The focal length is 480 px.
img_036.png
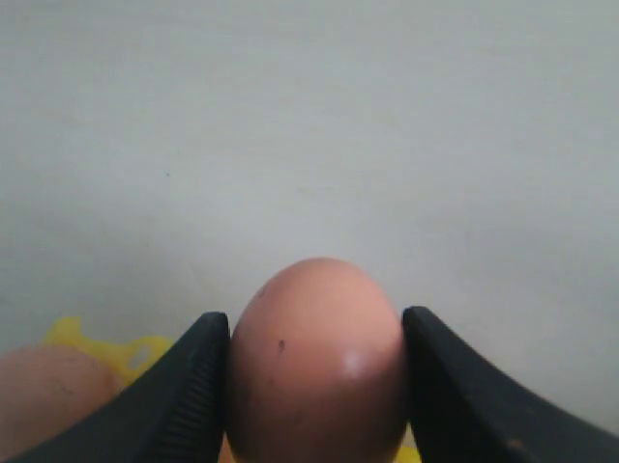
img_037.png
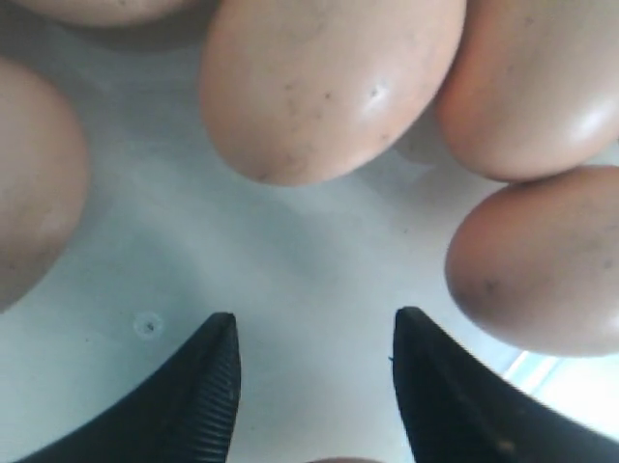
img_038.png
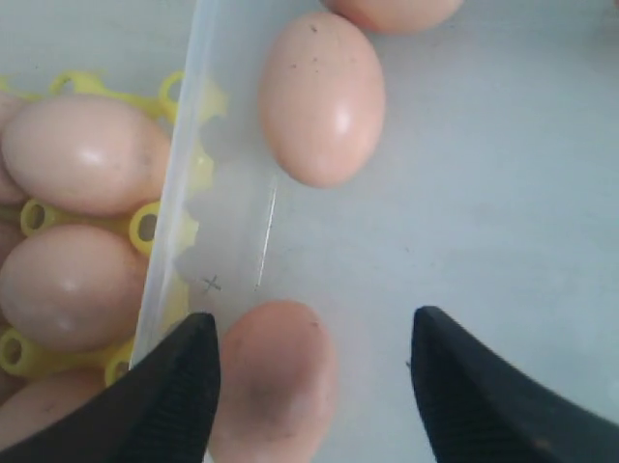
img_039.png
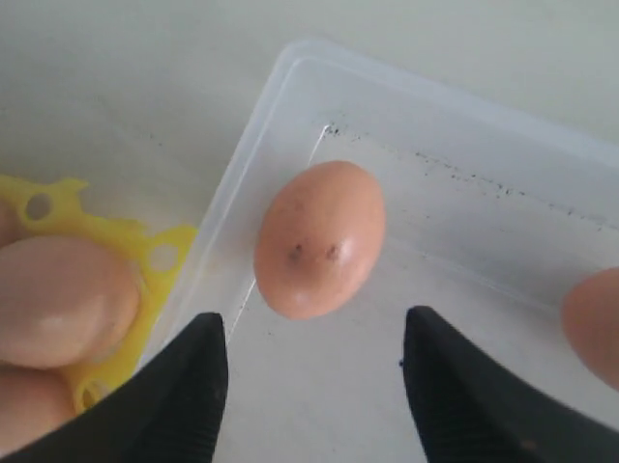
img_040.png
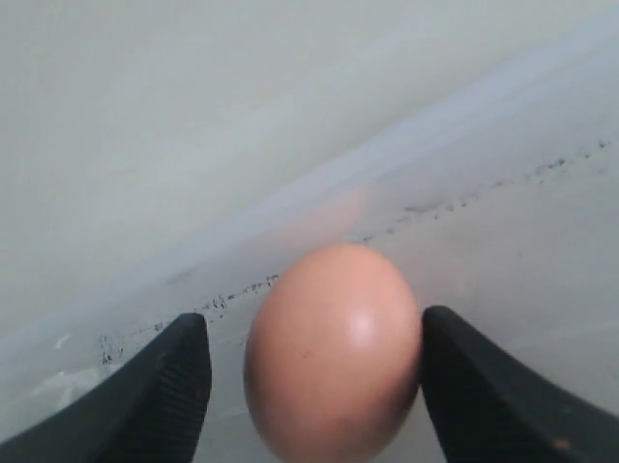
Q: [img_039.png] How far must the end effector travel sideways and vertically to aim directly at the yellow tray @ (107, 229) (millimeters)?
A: About 76 mm to the left and 5 mm up.
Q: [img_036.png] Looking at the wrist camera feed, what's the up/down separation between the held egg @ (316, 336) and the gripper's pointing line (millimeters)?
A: Around 16 mm up, I think.
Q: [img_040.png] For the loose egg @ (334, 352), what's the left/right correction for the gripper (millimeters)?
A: My estimate is 4 mm to the right.
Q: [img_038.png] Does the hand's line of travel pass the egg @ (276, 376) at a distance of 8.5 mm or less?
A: No
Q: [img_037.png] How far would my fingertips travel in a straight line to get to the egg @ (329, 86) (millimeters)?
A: About 69 mm straight-line.
